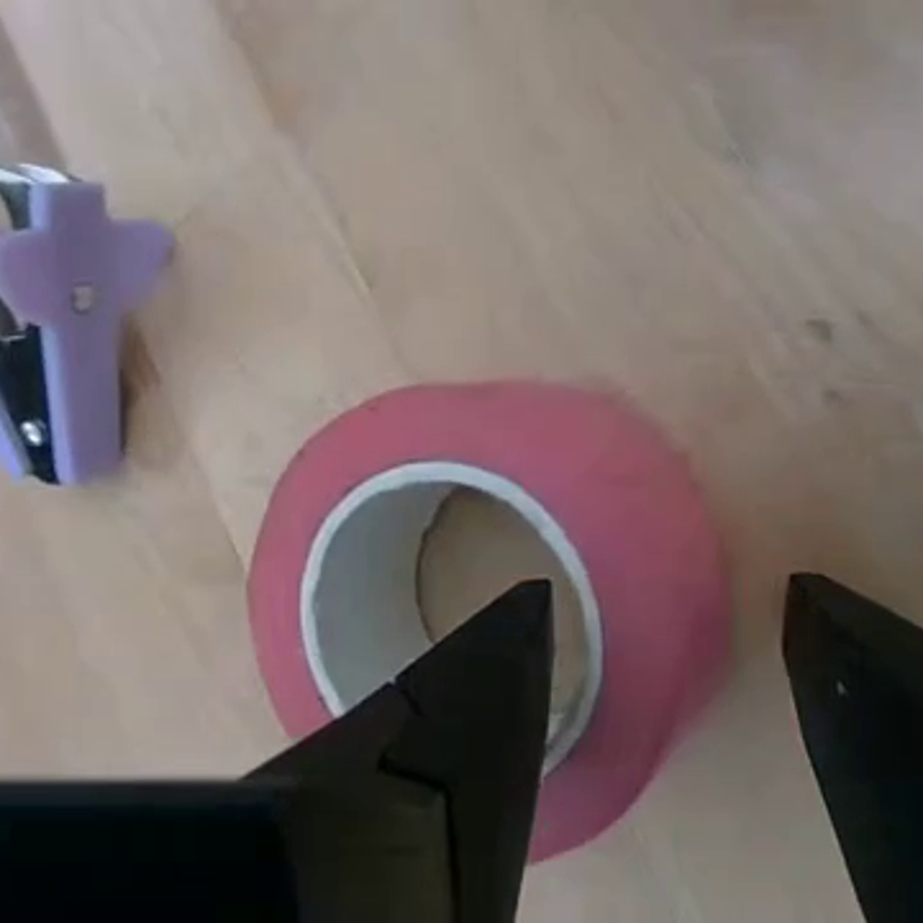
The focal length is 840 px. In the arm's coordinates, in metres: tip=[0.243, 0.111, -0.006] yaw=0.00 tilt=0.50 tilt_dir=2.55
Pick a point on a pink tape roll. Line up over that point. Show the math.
Pink tape roll: pixel (657, 578)
Where the gripper would land: (668, 609)
Gap right in the picture ~ 0.002 m
Gap up in the picture ~ 0.006 m
Picture right, in the arm's axes = (cos(yaw), sin(yaw)) = (cos(0.00), sin(0.00)) = (1.000, 0.000)
Picture up, in the arm's axes = (-sin(yaw), cos(yaw)) = (0.000, 1.000)
Move = gap right * picture right + gap up * picture up = 0.002 * (1.000, 0.000) + 0.006 * (0.000, 1.000) = (0.002, 0.006) m
New position = tip + move = (0.243, 0.111) + (0.002, 0.006) = (0.245, 0.117) m
Distance to move = sqrt(0.002**2 + 0.006**2) = 0.006 m
Already lined up (within 0.02 m)? 0.006 < 0.02, so yes
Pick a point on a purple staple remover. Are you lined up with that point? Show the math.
Purple staple remover: pixel (24, 316)
Where the gripper would land: (668, 609)
Gap right in the picture ~ -0.105 m
Gap up in the picture ~ 0.040 m
Picture right, in the arm's axes = (cos(yaw), sin(yaw)) = (cos(0.00), sin(0.00)) = (1.000, 0.000)
Picture up, in the arm's axes = (-sin(yaw), cos(yaw)) = (0.000, 1.000)
Move = gap right * picture right + gap up * picture up = -0.105 * (1.000, 0.000) + 0.040 * (0.000, 1.000) = (-0.105, 0.040) m
New position = tip + move = (0.243, 0.111) + (-0.105, 0.040) = (0.138, 0.151) m
Distance to move = sqrt((-0.105)**2 + 0.040**2) = 0.112 m
Lined up (within 0.02 m)? 0.112 >= 0.02, so no
